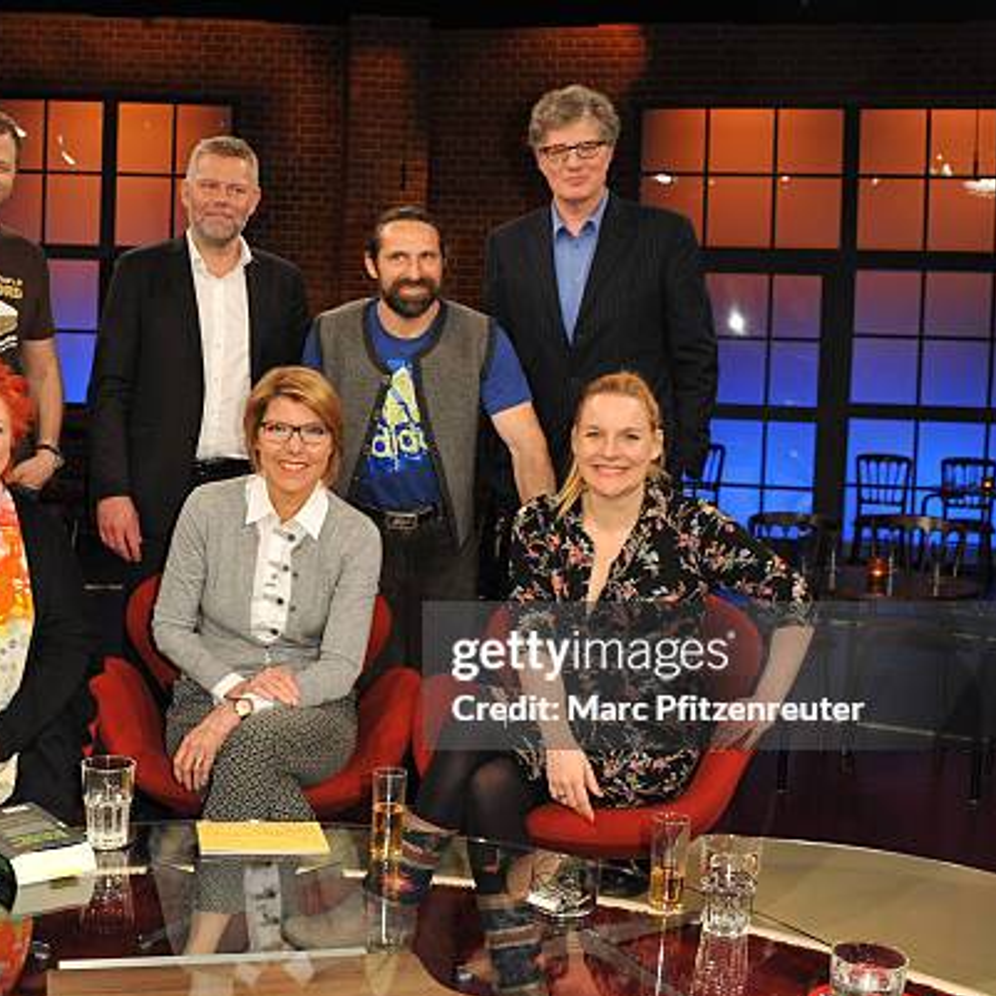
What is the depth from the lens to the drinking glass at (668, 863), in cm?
272.3
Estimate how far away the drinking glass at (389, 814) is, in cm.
295.1
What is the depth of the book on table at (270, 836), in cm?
300.2
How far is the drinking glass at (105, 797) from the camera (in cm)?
294.9
